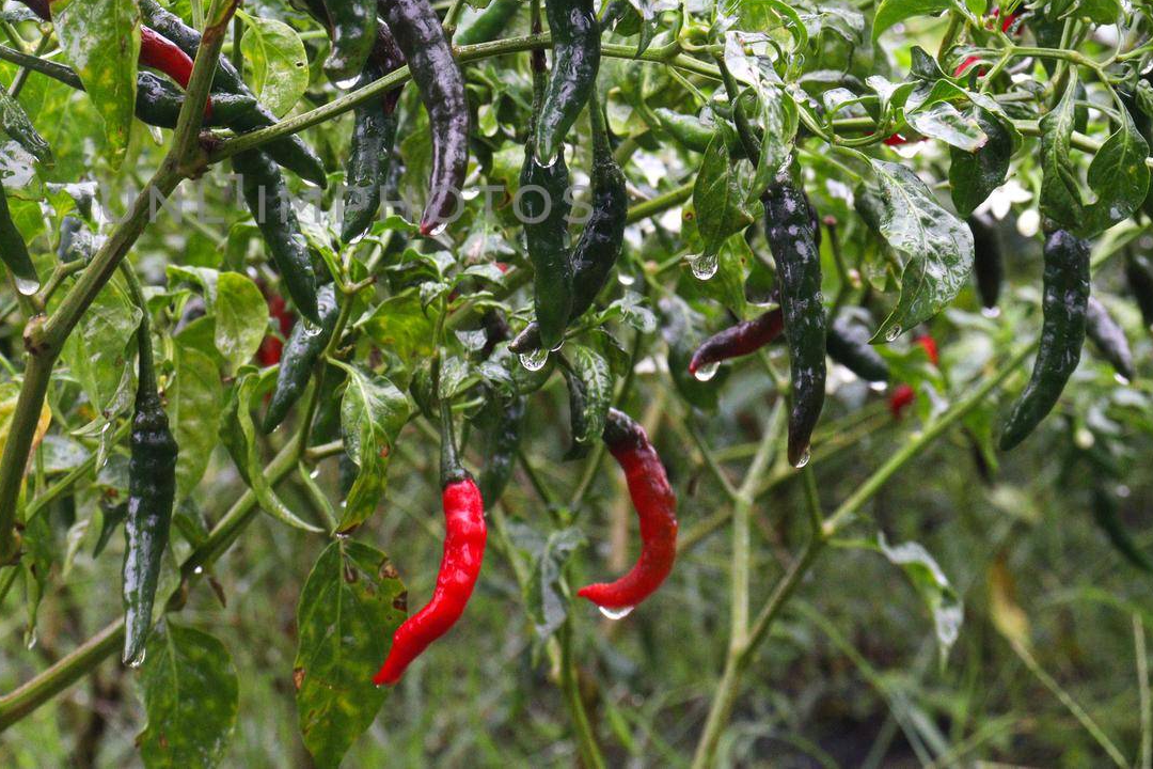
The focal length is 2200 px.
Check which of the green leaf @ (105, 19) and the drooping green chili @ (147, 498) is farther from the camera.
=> drooping green chili
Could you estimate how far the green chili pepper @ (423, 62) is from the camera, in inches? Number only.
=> 21.6
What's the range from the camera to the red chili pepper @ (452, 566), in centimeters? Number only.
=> 63.6
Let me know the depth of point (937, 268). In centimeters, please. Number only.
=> 55.2
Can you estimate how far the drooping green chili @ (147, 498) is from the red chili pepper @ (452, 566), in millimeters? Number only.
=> 94
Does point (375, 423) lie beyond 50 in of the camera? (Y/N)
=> N
